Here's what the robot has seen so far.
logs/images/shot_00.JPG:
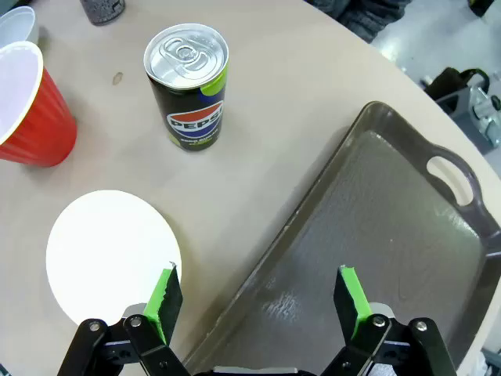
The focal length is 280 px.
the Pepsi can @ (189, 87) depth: 146 mm
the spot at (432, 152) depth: 262 mm
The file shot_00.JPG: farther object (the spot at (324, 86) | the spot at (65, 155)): The spot at (324, 86)
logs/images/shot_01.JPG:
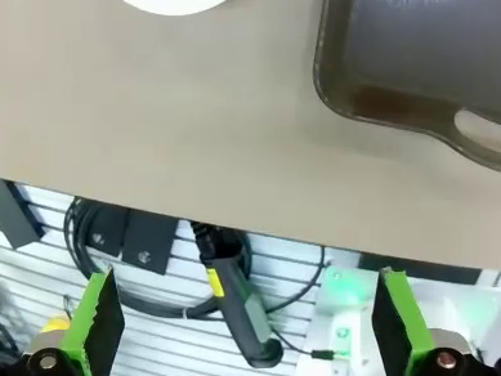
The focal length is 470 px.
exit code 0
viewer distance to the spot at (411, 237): 349 mm
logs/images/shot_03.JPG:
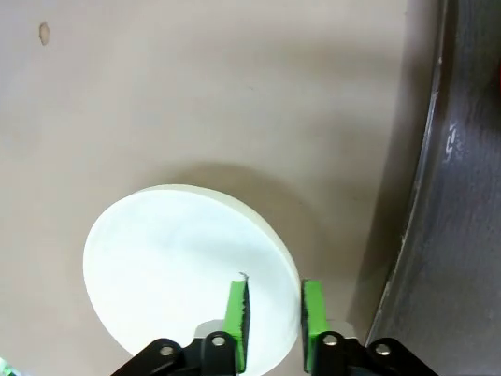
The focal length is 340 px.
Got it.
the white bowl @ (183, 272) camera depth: 158 mm
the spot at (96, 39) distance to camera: 172 mm
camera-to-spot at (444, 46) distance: 136 mm
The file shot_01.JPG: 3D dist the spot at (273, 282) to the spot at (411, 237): 252 mm
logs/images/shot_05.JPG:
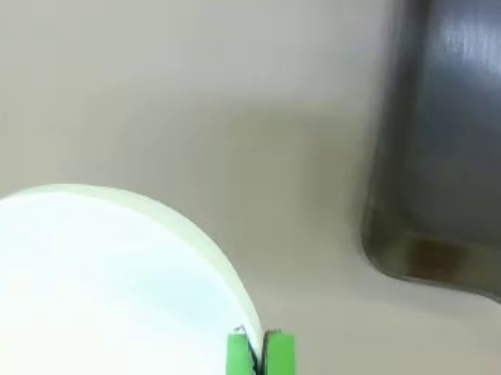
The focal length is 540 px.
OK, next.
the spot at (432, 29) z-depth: 271 mm
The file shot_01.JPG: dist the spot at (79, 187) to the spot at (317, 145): 199 mm
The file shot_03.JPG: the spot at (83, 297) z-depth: 231 mm
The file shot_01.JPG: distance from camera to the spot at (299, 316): 581 mm
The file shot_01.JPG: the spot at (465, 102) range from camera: 296 mm
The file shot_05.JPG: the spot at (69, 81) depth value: 333 mm
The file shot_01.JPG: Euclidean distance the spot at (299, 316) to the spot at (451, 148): 339 mm
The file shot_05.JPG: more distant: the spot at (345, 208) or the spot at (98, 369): The spot at (345, 208)
